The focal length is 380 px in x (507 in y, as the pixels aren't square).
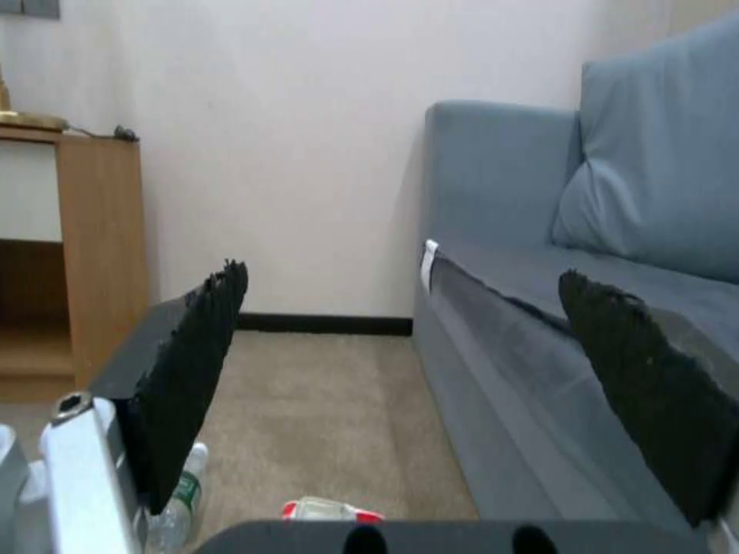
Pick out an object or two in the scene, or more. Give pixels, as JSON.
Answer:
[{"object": "bottle", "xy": [175, 500]}]

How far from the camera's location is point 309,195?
1.186 m

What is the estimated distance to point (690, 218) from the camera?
750 mm

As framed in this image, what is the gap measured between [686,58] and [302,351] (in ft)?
3.625

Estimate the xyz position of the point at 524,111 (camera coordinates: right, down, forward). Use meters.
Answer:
(0.433, -0.349, 1.048)

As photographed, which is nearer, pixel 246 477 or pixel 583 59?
pixel 246 477

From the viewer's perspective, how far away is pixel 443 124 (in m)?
1.040

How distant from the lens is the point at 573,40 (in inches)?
46.06

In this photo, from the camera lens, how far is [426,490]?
69.7 cm

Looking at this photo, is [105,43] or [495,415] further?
[105,43]

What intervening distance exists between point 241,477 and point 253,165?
722mm

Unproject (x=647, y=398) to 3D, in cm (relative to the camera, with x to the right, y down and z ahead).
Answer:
(6.6, 2.2, 8.8)

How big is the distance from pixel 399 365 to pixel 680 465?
1.042 m

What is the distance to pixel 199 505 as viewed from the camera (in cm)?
61.9

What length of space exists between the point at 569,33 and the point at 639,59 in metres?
0.289

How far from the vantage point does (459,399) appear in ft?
2.351

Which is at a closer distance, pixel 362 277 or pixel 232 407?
pixel 232 407

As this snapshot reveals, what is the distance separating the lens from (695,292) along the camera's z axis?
614 mm
